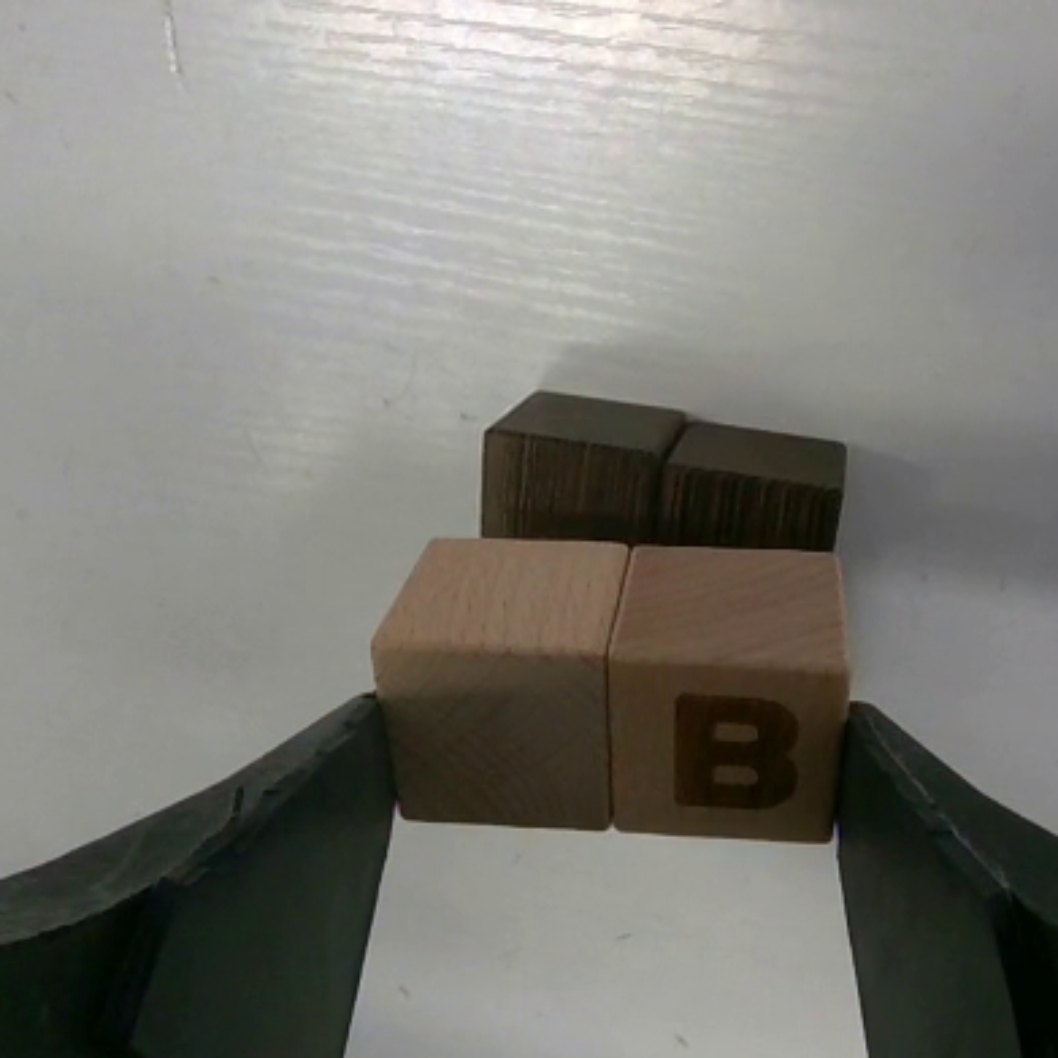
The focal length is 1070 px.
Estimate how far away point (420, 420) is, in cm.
20.7
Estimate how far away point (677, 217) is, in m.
0.184
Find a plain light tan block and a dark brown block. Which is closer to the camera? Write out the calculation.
Plain light tan block: pixel (488, 648), depth ≈ 13.7 cm
Dark brown block: pixel (566, 464), depth ≈ 17.4 cm
Comparison: 13.7 < 17.4
Closer to the camera: plain light tan block
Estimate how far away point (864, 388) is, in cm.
18.9
